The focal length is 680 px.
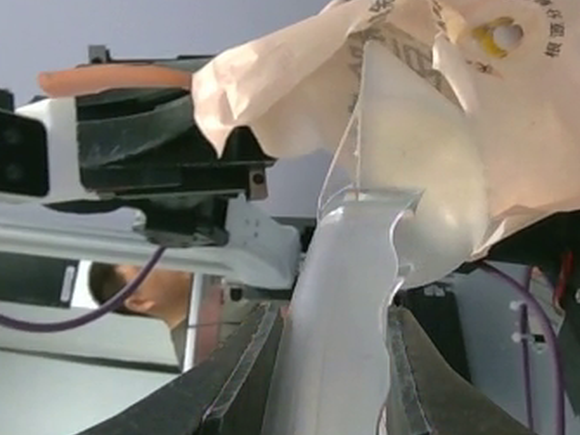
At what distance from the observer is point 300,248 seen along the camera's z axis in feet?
2.343

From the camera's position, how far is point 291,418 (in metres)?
0.120

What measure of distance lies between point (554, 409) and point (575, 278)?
10.0 centimetres

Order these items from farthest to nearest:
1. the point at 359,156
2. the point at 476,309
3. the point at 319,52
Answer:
the point at 476,309, the point at 319,52, the point at 359,156

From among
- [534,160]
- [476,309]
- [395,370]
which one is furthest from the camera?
[476,309]

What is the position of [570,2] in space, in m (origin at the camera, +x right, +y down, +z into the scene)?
(0.093, -0.071, 0.218)

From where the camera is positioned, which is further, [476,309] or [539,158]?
[476,309]

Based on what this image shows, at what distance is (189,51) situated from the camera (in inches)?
29.70

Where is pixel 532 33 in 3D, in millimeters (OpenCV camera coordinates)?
(79, -60, 215)

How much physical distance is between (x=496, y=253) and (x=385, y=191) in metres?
0.335

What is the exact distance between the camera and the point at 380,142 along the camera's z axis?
0.182 meters

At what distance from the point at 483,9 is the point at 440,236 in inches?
3.45

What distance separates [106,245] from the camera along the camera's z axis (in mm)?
846

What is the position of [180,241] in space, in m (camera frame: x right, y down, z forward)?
(-0.079, 0.018, 0.510)

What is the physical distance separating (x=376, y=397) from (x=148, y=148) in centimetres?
25.2

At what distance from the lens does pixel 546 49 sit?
0.211 meters

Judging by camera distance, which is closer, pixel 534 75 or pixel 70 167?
pixel 534 75

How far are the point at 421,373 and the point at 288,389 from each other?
3.5 cm

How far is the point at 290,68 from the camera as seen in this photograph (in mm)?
264

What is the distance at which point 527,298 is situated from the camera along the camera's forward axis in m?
0.535

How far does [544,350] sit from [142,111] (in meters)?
0.355

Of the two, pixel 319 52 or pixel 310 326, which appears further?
pixel 319 52

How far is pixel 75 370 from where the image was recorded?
329.3cm
